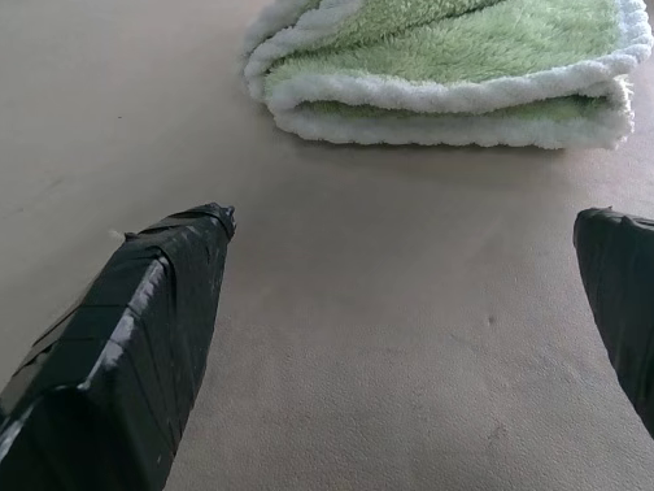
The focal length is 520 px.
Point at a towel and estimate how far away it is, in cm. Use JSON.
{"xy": [457, 4], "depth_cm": 17.6}
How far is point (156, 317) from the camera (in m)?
0.07
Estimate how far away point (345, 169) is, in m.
0.16
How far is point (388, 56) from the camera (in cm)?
17.1
